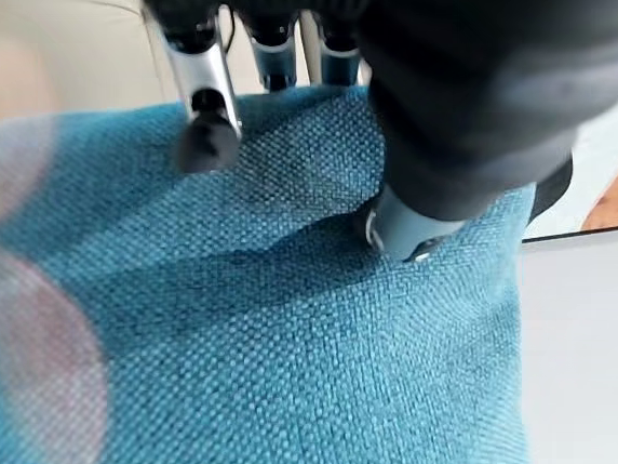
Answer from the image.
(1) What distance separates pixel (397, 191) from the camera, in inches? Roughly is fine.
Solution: It's 3in away.
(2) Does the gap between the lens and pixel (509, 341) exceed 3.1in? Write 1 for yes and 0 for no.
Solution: 1
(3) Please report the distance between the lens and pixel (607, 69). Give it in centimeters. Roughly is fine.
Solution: 4cm from the camera.
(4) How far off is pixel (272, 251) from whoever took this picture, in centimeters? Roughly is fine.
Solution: 11cm from the camera.
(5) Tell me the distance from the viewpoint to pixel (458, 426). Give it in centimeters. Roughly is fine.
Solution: That's 11cm.
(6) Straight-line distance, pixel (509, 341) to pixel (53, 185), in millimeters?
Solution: Looks like 173mm.
